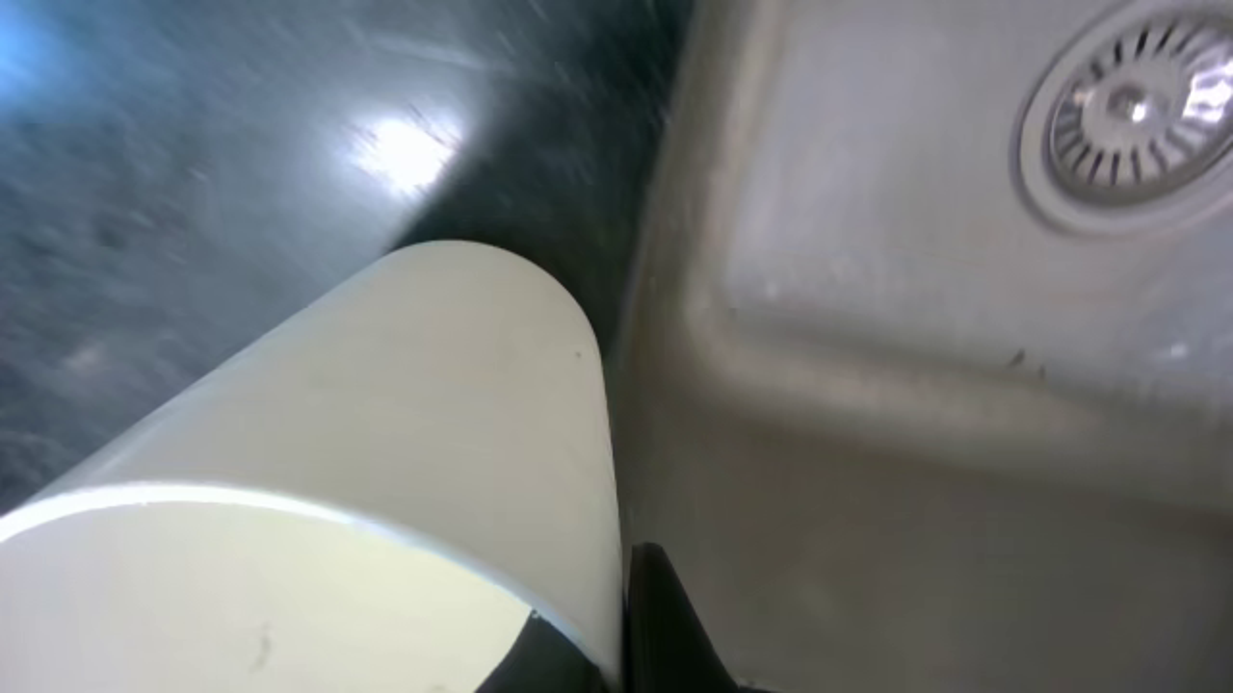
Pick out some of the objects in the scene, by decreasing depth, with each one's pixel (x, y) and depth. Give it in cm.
stainless steel sink: [889, 420]; 34.9 cm
metal sink strainer: [1137, 114]; 27.6 cm

